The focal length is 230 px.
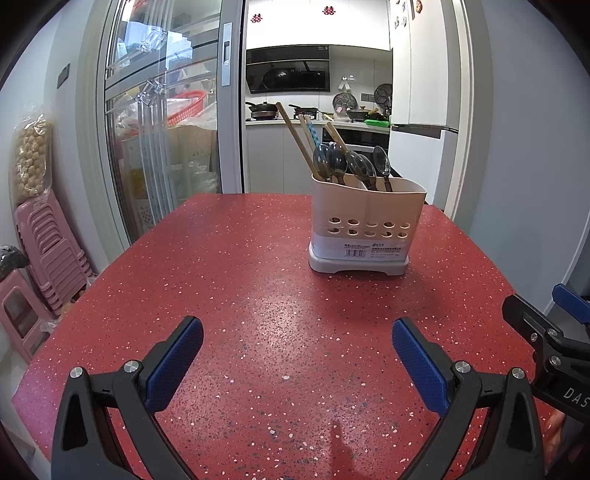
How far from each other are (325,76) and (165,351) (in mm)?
2612

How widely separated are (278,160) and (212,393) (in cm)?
206.9

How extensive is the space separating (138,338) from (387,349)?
0.29m

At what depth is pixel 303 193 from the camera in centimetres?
211.5

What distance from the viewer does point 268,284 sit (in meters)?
0.31

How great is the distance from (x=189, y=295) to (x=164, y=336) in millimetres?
74

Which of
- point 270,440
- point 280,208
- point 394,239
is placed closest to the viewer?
point 270,440

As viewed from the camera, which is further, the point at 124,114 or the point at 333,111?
the point at 333,111

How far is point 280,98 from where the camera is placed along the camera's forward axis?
206.4 centimetres

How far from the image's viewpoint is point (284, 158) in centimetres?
196.9

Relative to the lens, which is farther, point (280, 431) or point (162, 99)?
point (162, 99)

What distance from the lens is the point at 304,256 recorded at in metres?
0.37

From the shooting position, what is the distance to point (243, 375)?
0.626ft

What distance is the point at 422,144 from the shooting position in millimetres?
724

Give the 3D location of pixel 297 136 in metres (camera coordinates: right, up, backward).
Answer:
(-0.001, 0.148, -0.265)

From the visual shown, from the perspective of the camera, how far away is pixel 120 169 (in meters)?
0.74

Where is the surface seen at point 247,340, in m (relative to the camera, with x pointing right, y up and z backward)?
(-0.054, -0.094, -0.227)

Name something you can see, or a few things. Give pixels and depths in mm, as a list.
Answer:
- red speckled counter [221, 281]: 310 mm
- utensil holder [363, 225]: 285 mm
